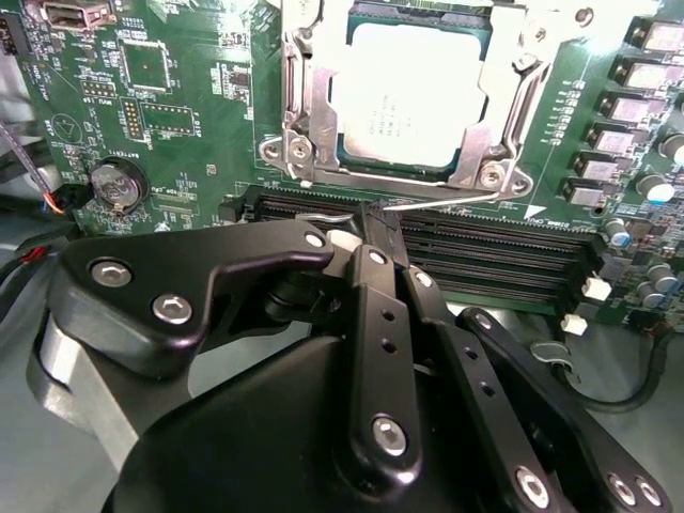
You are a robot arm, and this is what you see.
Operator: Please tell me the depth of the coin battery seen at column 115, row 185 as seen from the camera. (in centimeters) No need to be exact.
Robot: 17 centimeters
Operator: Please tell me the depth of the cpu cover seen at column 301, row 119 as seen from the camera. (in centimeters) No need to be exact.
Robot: 15 centimeters
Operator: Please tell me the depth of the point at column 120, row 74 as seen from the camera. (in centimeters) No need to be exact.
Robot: 15 centimeters
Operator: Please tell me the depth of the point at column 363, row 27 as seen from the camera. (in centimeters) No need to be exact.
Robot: 12 centimeters
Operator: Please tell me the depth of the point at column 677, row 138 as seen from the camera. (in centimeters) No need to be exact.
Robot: 14 centimeters
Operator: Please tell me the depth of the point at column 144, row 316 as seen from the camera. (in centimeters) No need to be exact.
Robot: 7 centimeters
